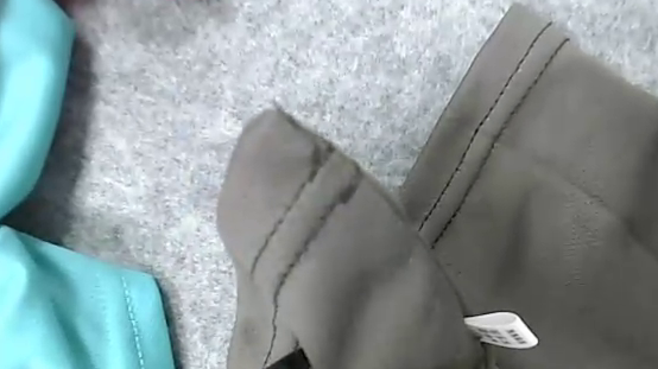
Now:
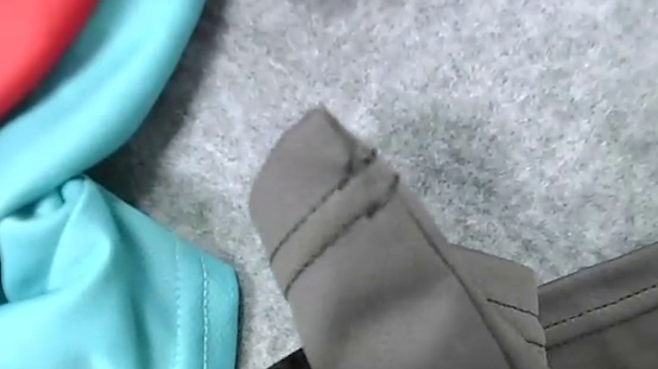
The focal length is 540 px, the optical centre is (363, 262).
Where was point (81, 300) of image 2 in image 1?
[11, 322]
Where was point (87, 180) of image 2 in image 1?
[2, 228]
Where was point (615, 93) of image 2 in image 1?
[435, 41]
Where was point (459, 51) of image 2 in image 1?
[291, 44]
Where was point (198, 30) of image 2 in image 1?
[72, 85]
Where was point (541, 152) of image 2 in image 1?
[386, 109]
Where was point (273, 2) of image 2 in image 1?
[129, 48]
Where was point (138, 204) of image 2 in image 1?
[61, 242]
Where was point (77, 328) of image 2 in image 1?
[14, 345]
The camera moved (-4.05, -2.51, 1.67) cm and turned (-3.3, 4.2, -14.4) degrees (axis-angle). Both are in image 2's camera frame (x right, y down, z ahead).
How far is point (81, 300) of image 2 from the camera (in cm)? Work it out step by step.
Same point in image 1: (11, 322)
Lens distortion: small
Corrected for the turn = (11, 322) rotated by (3.3, -4.2, 14.4) degrees = (-48, 194)
Shift in x = -48 - 81 = -129 px
Pixels from centre = -48 - 363 = -411 px
Depth = (focal length * move right - pixels from centre * move ahead) / shift = (540 * (-4.05) - (-411) * 1.67) / (-129) = (-2187 - (-686.37)) / (-129) = -1500.63 / (-129) = 11.6 cm
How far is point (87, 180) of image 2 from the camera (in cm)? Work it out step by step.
Same point in image 1: (2, 228)
Lens distortion: small
Corrected for the turn = (2, 228) rotated by (3.3, -4.2, 14.4) degrees = (-37, 94)
Shift in x = -37 - 87 = -124 px
Pixels from centre = -37 - 363 = -400 px
Depth = (focal length * move right - pixels from centre * move ahead) / shift = (540 * (-4.05) - (-400) * 1.67) / (-124) = (-2187 - (-668)) / (-124) = -1519 / (-124) = 12.2 cm
